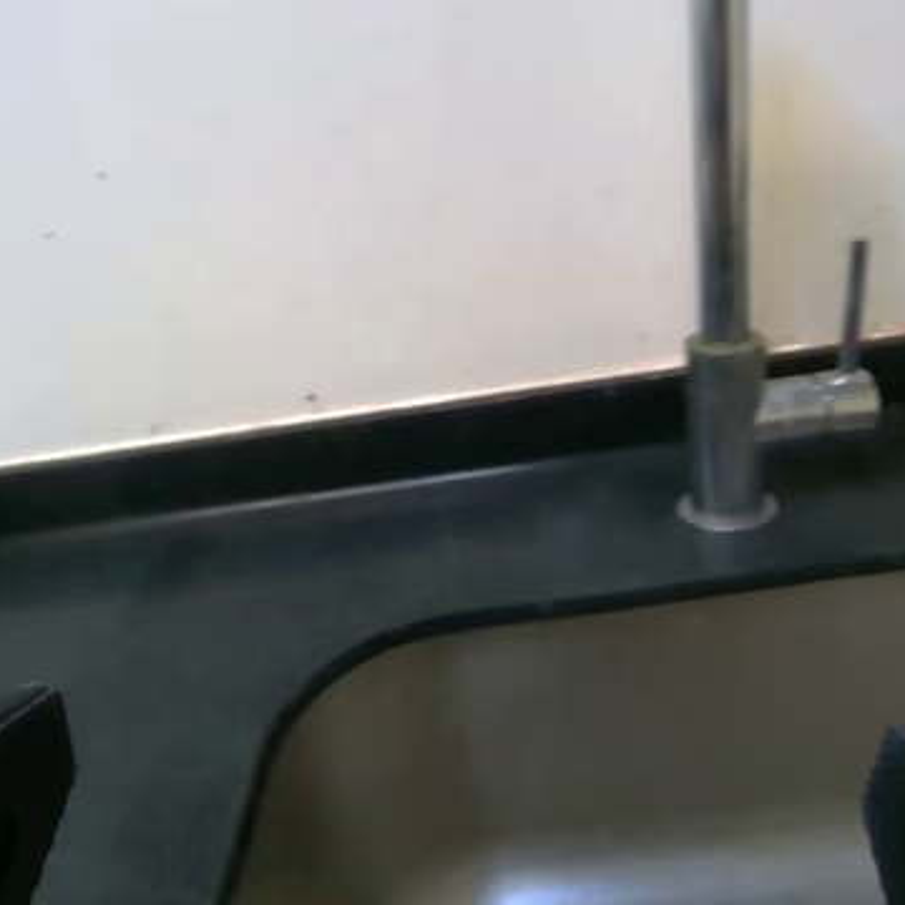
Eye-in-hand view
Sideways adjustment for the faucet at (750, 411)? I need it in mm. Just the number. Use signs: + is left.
-123
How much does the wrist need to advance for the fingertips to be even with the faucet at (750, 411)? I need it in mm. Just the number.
276
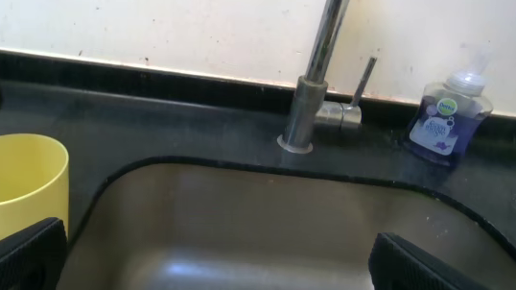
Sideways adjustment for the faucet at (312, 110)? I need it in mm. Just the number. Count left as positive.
-106
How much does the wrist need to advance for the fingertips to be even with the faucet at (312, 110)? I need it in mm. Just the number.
274
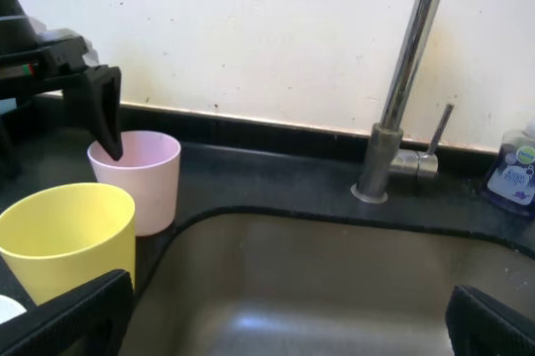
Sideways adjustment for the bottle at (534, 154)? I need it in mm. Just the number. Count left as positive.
-295
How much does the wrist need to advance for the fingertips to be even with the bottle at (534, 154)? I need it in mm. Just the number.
300
